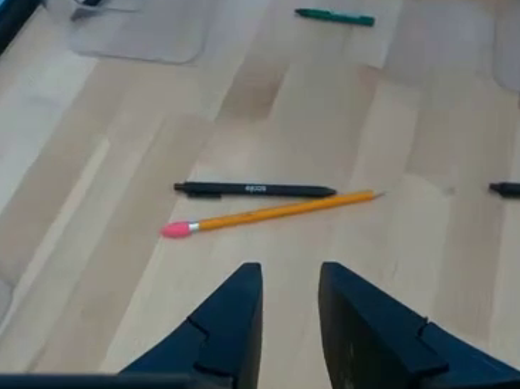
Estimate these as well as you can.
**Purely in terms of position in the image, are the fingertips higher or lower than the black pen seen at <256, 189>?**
lower

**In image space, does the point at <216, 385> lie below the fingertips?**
yes

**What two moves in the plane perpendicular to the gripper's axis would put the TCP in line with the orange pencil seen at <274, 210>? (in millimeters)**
right by 12 mm, down by 84 mm

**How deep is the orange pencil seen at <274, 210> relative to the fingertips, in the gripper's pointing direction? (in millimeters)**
285 mm

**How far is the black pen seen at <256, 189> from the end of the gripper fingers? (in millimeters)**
306 mm

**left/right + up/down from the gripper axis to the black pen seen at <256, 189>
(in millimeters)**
left by 4 mm, down by 68 mm

